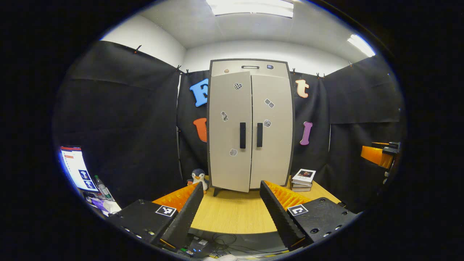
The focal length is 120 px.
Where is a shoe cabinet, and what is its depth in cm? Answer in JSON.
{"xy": [250, 127], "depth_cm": 43.8}
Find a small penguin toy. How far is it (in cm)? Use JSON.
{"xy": [198, 177], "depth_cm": 61.6}
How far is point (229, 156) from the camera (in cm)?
48.9
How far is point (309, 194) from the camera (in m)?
0.490
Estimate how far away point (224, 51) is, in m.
1.161
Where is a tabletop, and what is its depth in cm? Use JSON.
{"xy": [232, 214], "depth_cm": 45.1}
